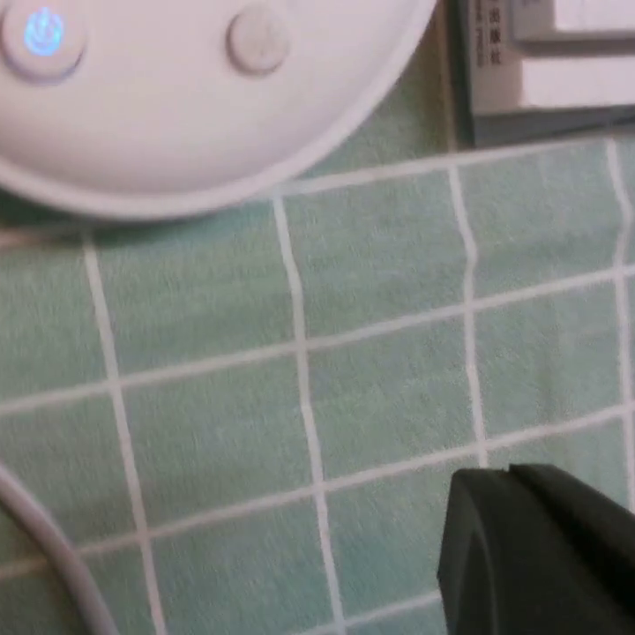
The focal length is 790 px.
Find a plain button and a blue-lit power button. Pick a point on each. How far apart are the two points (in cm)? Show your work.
Plain button: pixel (257, 41), depth ≈ 16.4 cm
Blue-lit power button: pixel (44, 34), depth ≈ 15.5 cm
Difference in the image plane ≈ 4.2 cm
Depth difference = 16.4 - 15.5 = 0.9 cm
Distance = √(difference in the image plane² + depth difference²) = √(4.2² + 0.9²) = 4.3 cm
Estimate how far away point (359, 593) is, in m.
0.23
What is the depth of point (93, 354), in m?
0.20
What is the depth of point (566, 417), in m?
0.24
